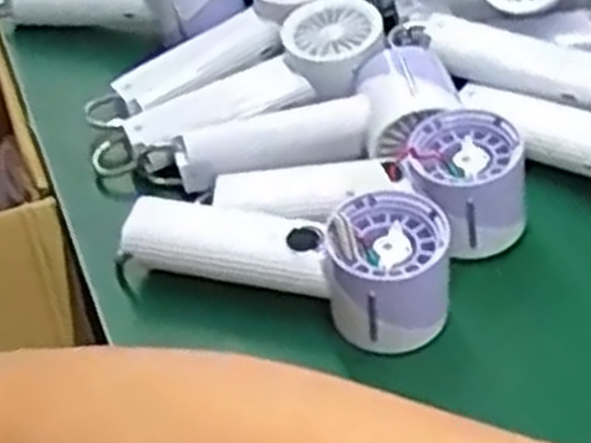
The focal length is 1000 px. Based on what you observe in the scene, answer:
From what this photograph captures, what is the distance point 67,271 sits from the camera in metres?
0.651

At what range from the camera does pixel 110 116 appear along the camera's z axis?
25.56 inches

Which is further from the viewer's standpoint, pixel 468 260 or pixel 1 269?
pixel 1 269

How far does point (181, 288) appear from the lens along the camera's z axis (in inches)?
22.34

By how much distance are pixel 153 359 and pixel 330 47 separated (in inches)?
11.42

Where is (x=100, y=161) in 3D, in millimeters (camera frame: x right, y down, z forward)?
(-123, -38, 636)

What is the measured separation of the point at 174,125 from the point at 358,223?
0.501 ft

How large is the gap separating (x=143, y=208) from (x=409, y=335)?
0.163m

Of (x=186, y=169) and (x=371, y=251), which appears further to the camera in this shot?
(x=186, y=169)

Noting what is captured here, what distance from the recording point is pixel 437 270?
50.1 centimetres

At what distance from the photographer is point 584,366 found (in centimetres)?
57.6

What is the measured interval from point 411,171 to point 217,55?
18.4 centimetres

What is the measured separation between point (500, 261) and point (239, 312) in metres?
0.154

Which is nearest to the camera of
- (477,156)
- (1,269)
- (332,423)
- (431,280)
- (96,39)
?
(332,423)

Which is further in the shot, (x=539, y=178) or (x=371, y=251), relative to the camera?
(x=539, y=178)

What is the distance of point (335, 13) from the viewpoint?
2.081 feet

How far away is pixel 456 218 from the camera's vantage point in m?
0.537

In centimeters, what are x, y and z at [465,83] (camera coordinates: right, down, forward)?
(11.0, -8.9, 63.5)

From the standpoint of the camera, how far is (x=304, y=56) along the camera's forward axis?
627 millimetres

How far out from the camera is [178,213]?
1.831ft

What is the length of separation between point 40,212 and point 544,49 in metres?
0.337

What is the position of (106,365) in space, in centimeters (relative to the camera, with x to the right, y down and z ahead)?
(-7.5, 5.7, 40.1)

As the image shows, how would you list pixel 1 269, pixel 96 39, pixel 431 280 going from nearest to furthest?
pixel 431 280 < pixel 1 269 < pixel 96 39
